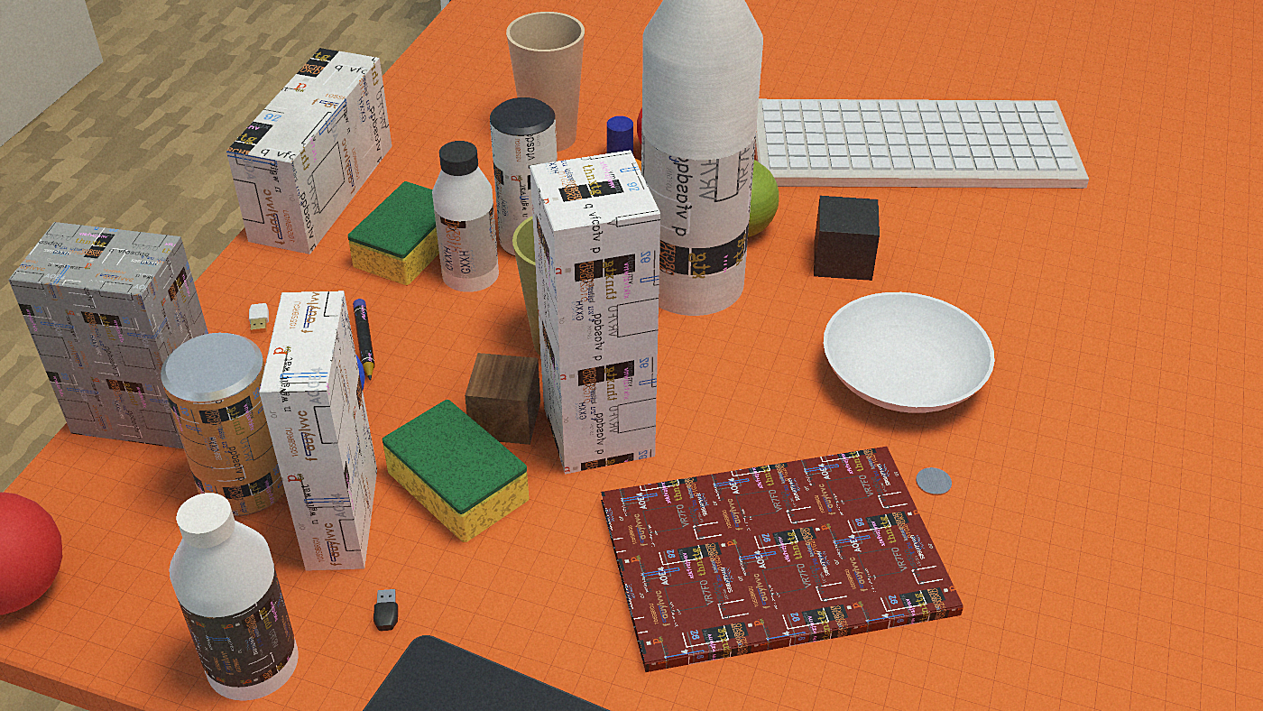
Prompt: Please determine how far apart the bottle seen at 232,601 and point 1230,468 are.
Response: about 705 mm

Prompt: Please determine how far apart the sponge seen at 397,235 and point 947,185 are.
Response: about 502 mm

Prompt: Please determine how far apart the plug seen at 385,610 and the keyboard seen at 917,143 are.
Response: about 680 mm

